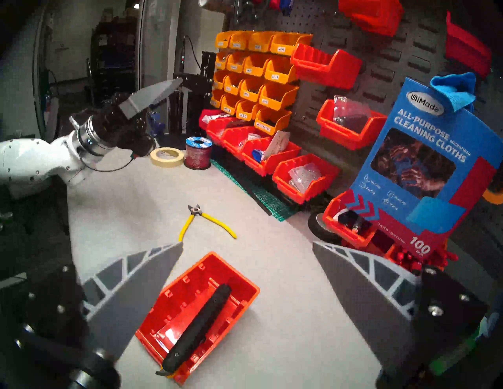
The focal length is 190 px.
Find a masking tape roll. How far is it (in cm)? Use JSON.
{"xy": [158, 155], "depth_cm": 65.7}
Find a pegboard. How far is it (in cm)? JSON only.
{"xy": [414, 53], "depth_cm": 31.5}
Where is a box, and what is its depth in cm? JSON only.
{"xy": [433, 160], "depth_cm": 22.6}
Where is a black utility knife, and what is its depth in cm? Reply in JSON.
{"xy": [193, 336], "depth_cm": 21.7}
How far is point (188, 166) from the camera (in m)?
0.667
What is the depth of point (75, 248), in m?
0.330
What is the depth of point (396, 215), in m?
0.290
